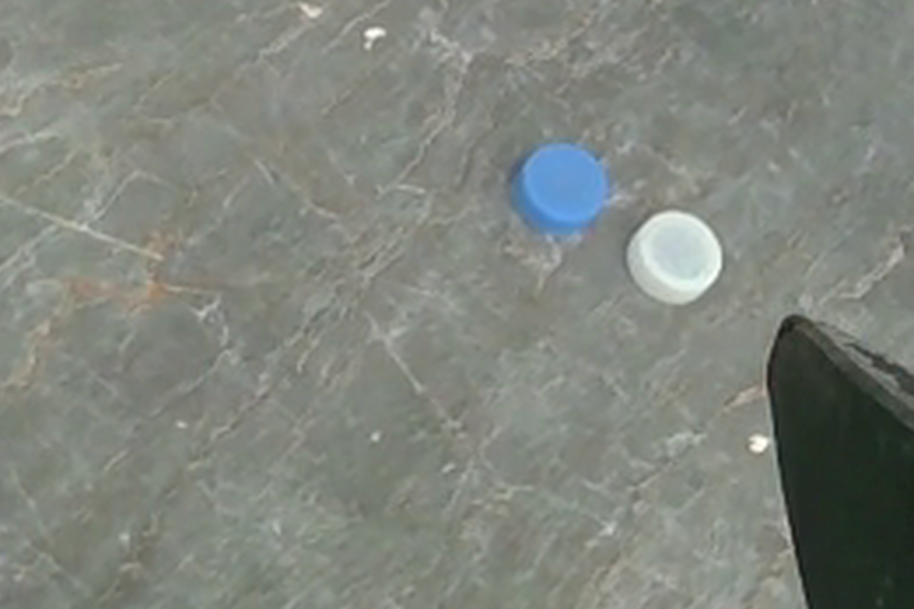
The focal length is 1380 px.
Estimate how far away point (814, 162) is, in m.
0.54
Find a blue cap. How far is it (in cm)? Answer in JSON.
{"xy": [562, 187], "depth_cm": 49.5}
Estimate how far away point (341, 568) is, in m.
0.43
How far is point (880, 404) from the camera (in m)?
0.12
